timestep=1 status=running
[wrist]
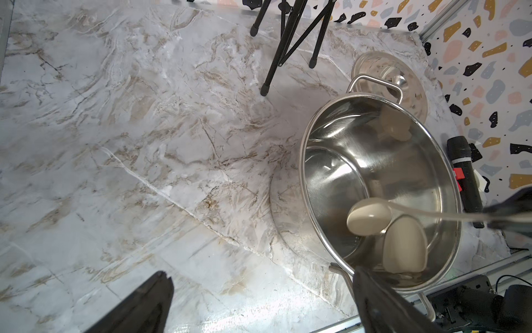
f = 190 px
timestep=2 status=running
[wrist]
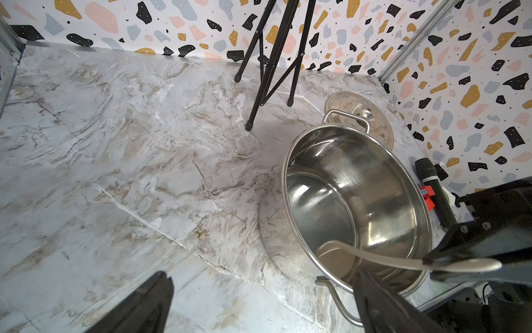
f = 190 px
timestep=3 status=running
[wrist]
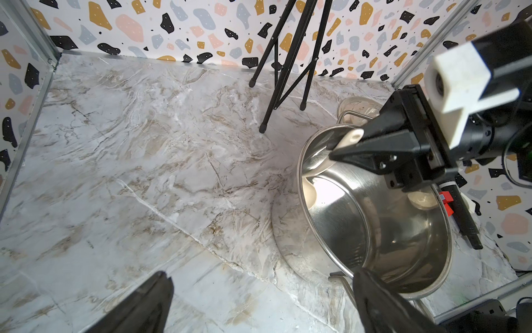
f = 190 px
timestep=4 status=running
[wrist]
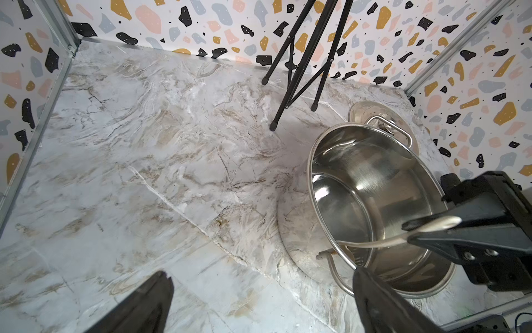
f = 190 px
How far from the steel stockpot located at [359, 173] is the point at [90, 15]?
roughly 74.7 cm

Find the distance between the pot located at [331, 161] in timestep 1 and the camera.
roughly 44.2 cm

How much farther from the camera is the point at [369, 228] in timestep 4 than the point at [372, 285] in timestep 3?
36.9 cm

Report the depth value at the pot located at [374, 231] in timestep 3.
roughly 42.8 cm

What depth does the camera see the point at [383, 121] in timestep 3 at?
roughly 19.6 cm

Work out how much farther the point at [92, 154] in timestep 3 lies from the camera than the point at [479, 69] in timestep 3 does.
roughly 25.5 cm

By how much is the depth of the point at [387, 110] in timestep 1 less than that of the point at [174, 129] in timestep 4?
11.7 cm

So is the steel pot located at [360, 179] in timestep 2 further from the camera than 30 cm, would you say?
yes

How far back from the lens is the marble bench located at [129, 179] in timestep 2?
roughly 36.2 cm

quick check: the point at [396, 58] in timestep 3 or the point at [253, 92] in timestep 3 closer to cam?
the point at [253, 92] in timestep 3

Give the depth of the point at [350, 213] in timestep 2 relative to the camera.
roughly 46.2 cm

